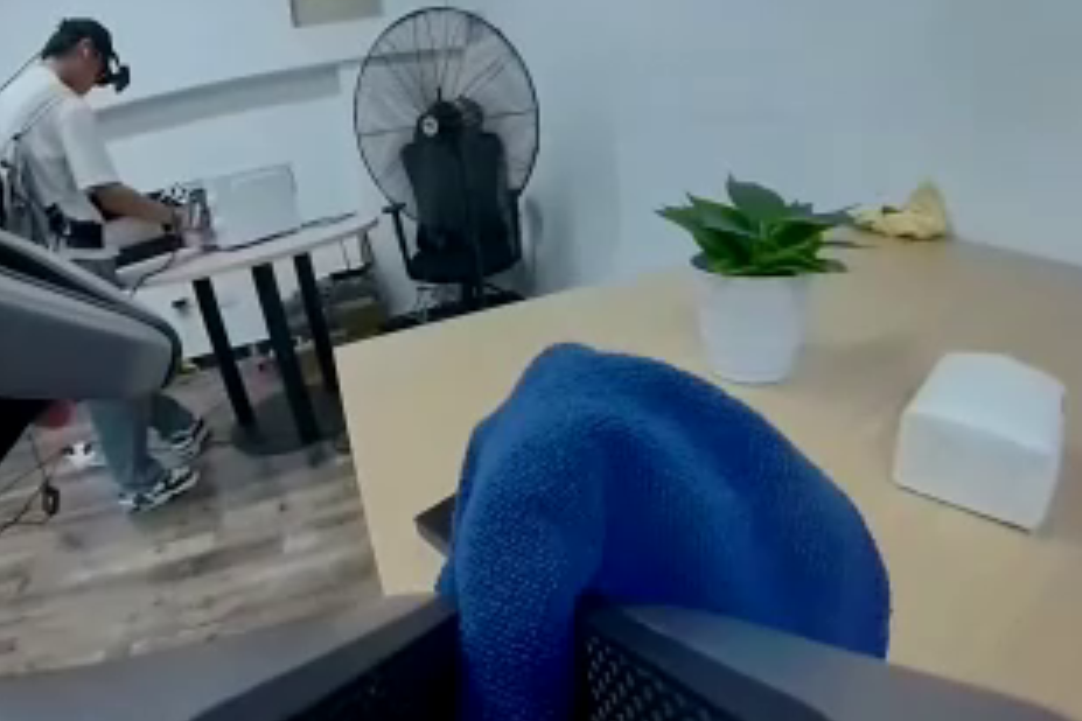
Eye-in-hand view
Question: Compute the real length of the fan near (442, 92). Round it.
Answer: 114 cm

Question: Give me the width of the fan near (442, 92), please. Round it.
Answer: 70 cm

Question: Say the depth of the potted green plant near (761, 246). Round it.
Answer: 37 cm

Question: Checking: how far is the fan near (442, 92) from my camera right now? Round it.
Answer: 194 cm

